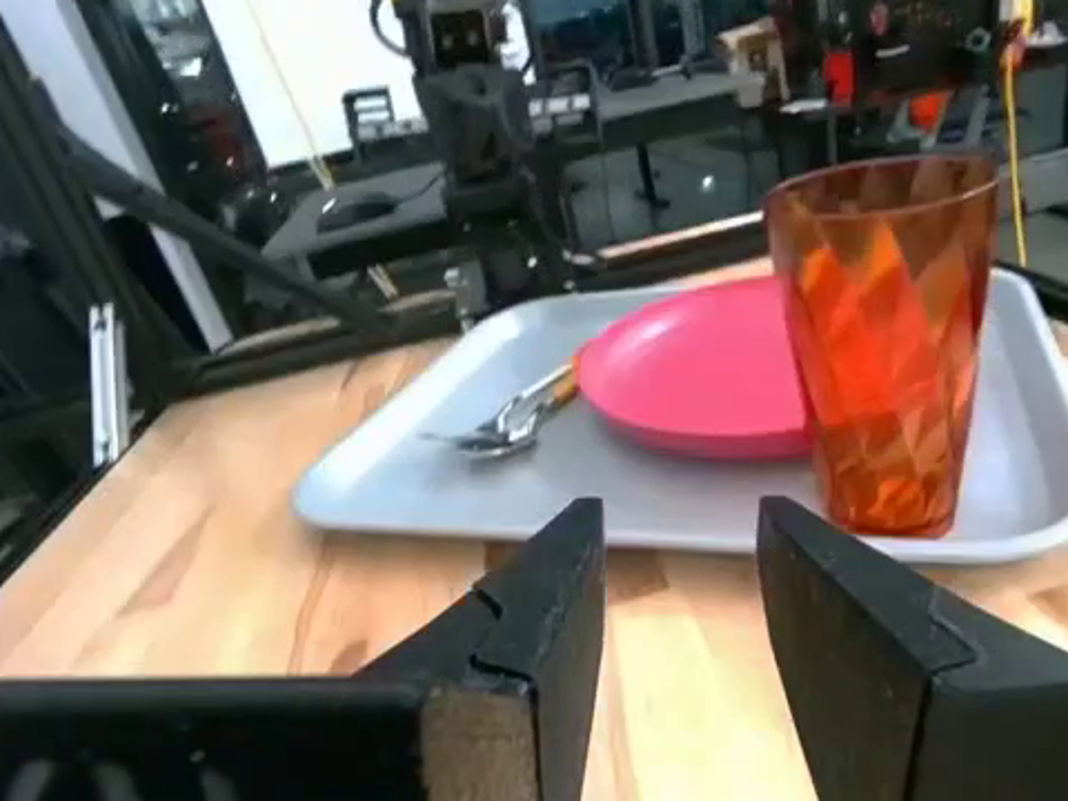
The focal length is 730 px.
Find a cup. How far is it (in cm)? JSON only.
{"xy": [877, 223], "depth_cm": 25.7}
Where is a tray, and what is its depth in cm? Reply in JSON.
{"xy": [392, 486], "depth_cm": 47.3}
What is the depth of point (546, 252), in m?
0.751
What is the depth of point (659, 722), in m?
0.275
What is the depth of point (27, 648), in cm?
39.3
